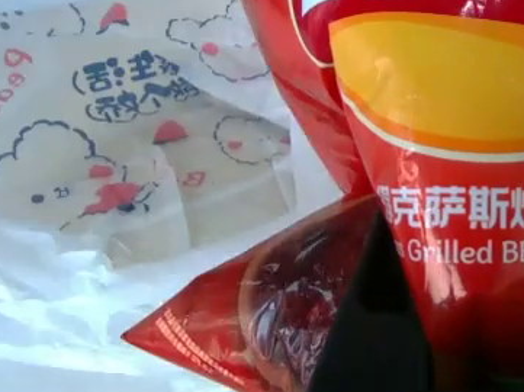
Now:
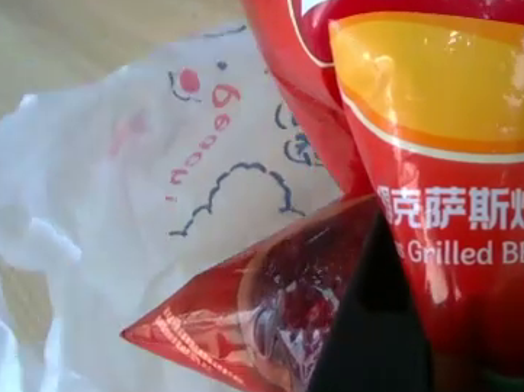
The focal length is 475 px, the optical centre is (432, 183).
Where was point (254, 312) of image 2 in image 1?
moved
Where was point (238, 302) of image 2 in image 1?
on the gripper
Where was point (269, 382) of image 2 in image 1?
on the gripper
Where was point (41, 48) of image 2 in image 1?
out of view
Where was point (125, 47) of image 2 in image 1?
out of view
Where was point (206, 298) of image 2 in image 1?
on the gripper
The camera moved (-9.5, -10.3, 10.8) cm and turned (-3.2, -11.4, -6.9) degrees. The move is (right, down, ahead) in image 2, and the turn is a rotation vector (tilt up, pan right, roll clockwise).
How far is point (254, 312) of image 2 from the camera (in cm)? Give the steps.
Match in image 1: it moved, so can't triangulate
Depth by eye ≈ 8.7 cm
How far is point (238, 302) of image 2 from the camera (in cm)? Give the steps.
Match in image 1: it moves with the camera, so can't triangulate
Depth by eye ≈ 8.8 cm
